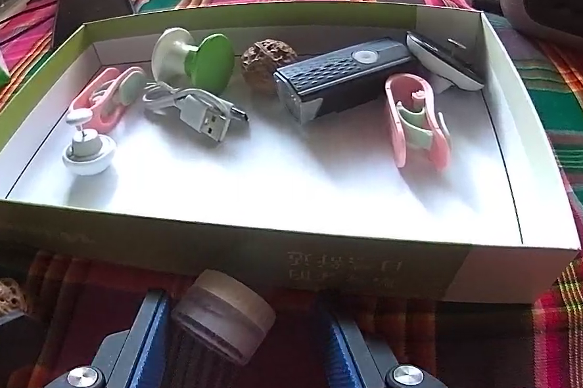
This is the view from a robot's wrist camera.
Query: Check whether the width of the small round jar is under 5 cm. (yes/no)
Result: Yes
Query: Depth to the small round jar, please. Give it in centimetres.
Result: ~10.7 cm
